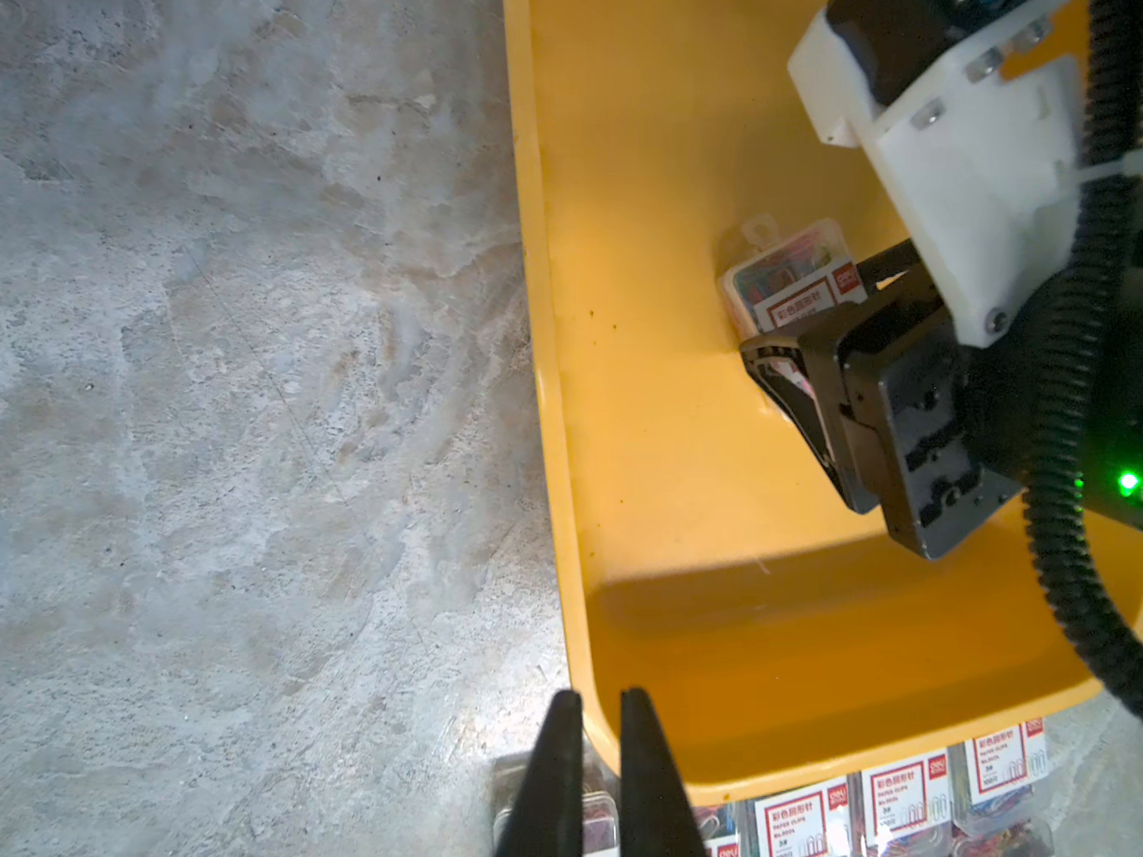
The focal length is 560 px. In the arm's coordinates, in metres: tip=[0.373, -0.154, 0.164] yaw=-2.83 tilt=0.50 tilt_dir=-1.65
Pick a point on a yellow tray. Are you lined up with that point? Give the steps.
Yellow tray: at (818, 654)
Spot straight below the gripper: (527, 513)
Gap right in the image: about 0.126 m
Gap up in the image: about -0.061 m
Image right, in the arm's axes = (cos(yaw), sin(yaw)) = (cos(-2.83), sin(-2.83)) = (-0.952, -0.307)
Image up, in the arm's axes = (-sin(yaw), cos(yaw)) = (0.307, -0.952)
Move = gap right * image right + gap up * image up = 0.126 * (-0.952, -0.307) + (-0.061) * (0.307, -0.952) = (-0.139, 0.019) m
New position = tip + move = (0.373, -0.154) + (-0.139, 0.019) = (0.234, -0.135) m
Length of the move = sqrt((-0.139)^2 + 0.019^2) = 0.140 m
Lined up (within 0.02 m)? 0.140 >= 0.02, so no
